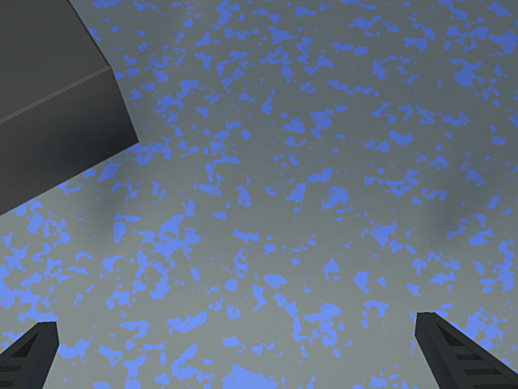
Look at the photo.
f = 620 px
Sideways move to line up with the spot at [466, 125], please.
right: 83 millimetres
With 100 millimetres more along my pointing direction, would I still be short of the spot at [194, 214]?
nope
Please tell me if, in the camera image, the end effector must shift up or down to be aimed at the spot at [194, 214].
up
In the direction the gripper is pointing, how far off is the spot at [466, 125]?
~66 millimetres
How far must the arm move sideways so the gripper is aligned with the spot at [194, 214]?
left: 14 millimetres
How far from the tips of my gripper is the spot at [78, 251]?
~65 millimetres
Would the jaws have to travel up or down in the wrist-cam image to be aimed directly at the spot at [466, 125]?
up
